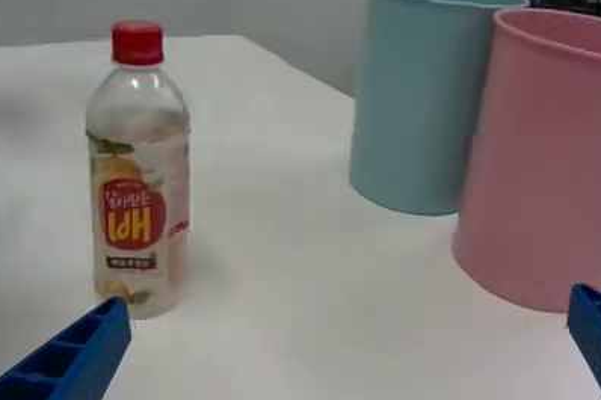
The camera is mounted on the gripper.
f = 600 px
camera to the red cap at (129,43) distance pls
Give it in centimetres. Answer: 36.3 centimetres.
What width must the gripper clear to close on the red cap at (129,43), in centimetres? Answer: 3.0 centimetres.
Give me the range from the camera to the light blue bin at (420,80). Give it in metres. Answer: 0.556 metres.
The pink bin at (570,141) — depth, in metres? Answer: 0.432 metres.
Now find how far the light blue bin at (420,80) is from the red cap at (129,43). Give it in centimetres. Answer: 28.0 centimetres.
